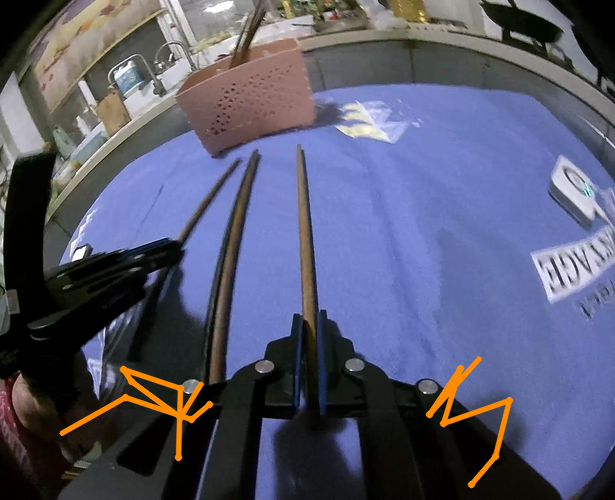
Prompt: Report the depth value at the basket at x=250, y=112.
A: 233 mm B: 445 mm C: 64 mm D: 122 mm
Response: A

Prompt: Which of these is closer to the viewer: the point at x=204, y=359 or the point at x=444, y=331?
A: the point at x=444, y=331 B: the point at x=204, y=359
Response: A

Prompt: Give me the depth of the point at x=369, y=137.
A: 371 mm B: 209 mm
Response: B

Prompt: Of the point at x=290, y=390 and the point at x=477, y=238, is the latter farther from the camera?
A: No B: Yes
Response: B

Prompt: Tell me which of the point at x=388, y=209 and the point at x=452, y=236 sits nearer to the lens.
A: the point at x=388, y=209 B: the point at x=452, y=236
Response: B

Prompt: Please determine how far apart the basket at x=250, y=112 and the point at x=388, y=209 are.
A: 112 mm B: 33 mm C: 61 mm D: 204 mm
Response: D

